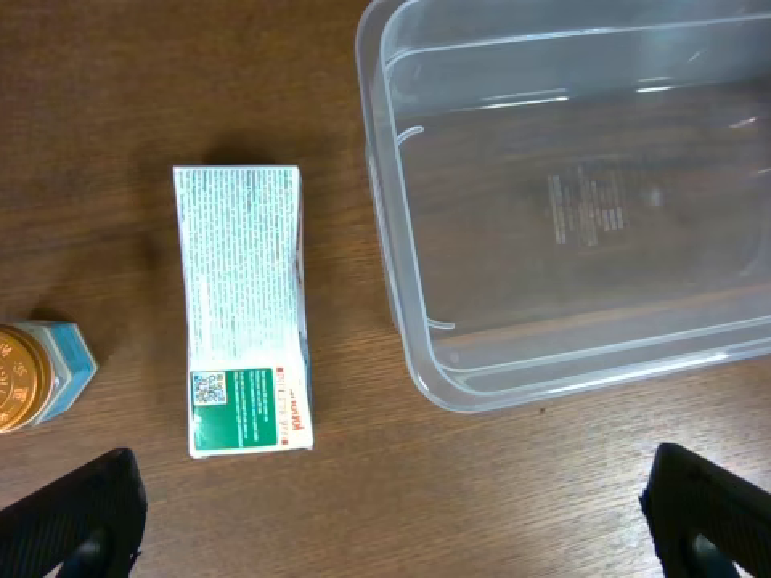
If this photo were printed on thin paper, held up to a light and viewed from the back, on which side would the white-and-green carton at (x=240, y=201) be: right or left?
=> right
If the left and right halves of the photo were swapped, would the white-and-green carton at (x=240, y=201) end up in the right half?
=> yes
